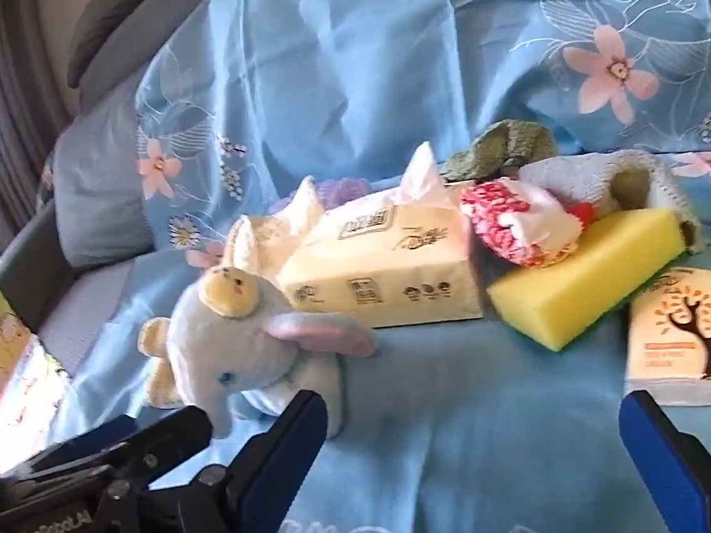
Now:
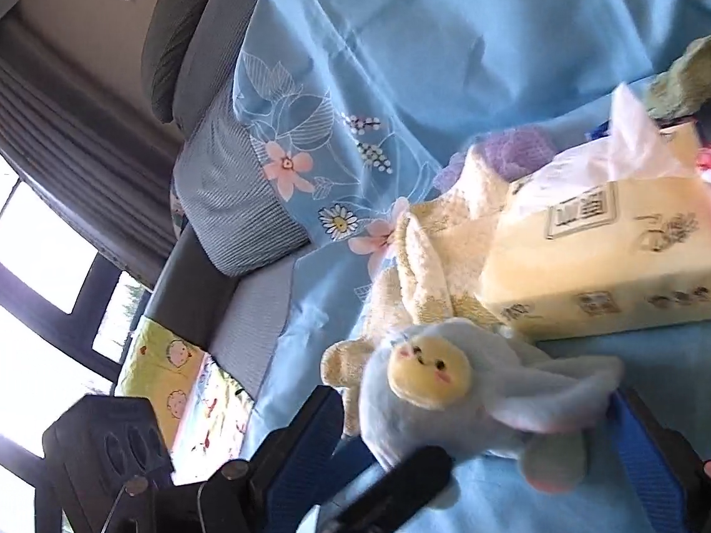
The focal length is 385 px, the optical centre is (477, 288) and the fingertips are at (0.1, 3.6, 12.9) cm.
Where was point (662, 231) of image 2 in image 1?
[419, 236]
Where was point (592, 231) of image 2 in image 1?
[371, 235]
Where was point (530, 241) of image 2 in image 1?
[326, 241]
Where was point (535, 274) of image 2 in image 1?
[323, 262]
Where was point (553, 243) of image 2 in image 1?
[341, 242]
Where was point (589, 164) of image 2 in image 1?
[385, 197]
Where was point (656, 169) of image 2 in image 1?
[430, 201]
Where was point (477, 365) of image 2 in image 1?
[264, 298]
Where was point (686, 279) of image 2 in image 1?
[431, 272]
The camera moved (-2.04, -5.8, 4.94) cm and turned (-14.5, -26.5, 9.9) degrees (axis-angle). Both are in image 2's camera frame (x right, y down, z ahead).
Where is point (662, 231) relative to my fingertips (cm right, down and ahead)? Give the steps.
Same point in image 1: (419, 236)
Lens distortion: significant, but it mostly cancels in the depth
Without the rotation = (419, 236) rotated by (14.5, 26.5, -9.9) degrees = (585, 122)
Parallax in y = 122 - 231 = -109 px
Pixels from centre = 122 - 288 = -166 px
Depth = (focal length * move down - pixels from centre * move ahead) / parallax = (385 * (-5.8) - (-166) * 4.94) / (-109) = (-2233 - (-820.04)) / (-109) = -1412.96 / (-109) = 13.0 cm
Right of the camera ≈ 6.9 cm
Down from the camera ≈ -2.1 cm
Offset = (right, down, depth) - fingertips = (6.9, -2.1, 13.0) - (0.1, 3.6, 12.9) = (6.8, -5.7, 0.1) cm
Would closing now pinch that exact spot? no
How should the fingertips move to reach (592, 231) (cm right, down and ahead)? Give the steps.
Same point in image 1: (371, 235)
Lens distortion: small
Without the rotation = (371, 235) rotated by (14.5, 26.5, -9.9) degrees = (535, 136)
Parallax in y = 136 - 231 = -95 px
Pixels from centre = 136 - 288 = -152 px
Depth = (focal length * move down - pixels from centre * move ahead) / parallax = (385 * (-5.8) - (-152) * 4.94) / (-95) = (-2233 - (-750.88)) / (-95) = -1482.12 / (-95) = 15.6 cm
Right of the camera ≈ 4.8 cm
Down from the camera ≈ -2.4 cm
Offset = (right, down, depth) - fingertips = (4.8, -2.4, 15.6) - (0.1, 3.6, 12.9) = (4.7, -6.0, 2.7) cm
Would closing now pinch that exact spot? no
